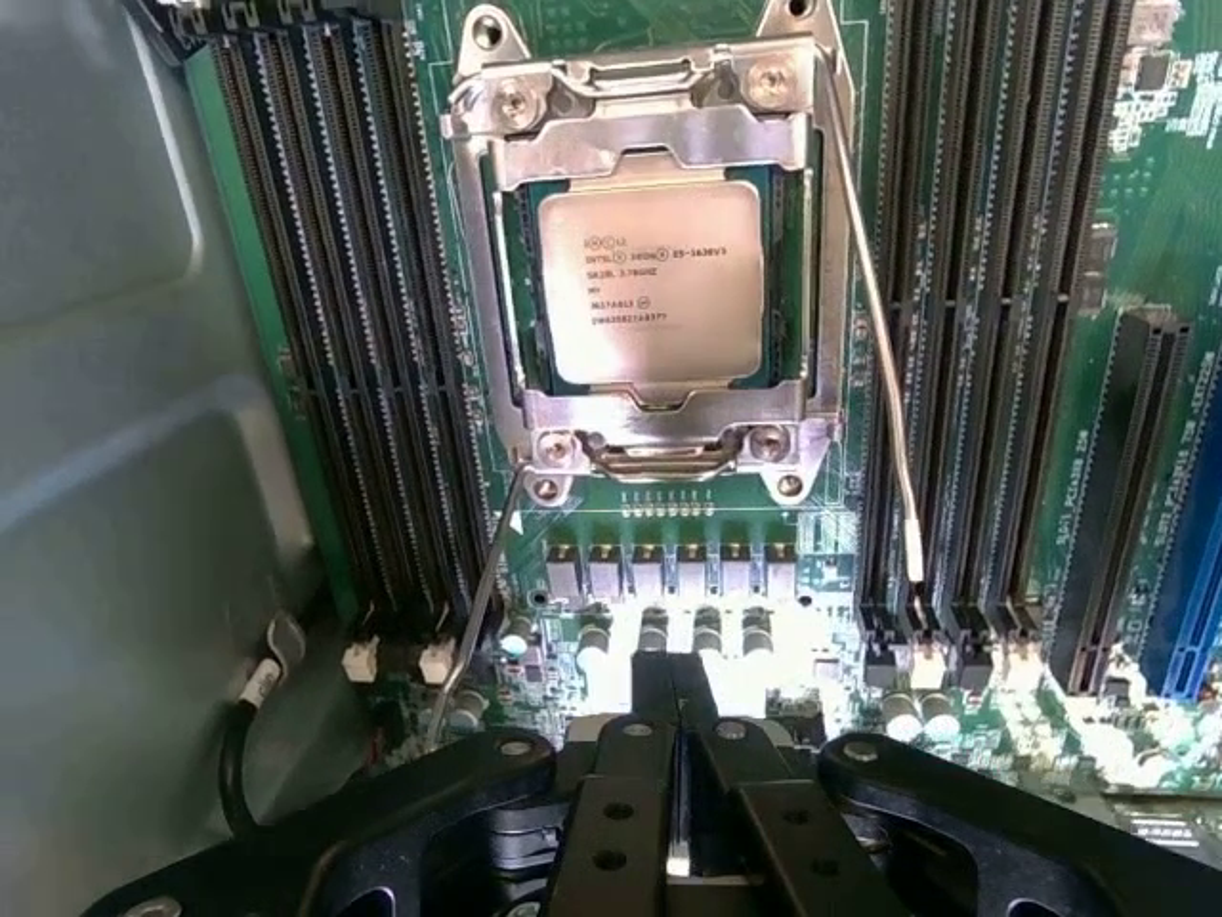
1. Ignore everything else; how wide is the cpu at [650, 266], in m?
Best guess: 0.043 m.
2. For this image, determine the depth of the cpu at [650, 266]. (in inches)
I'd say 5.7 in.
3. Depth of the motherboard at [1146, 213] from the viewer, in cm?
Roughly 13.8 cm.
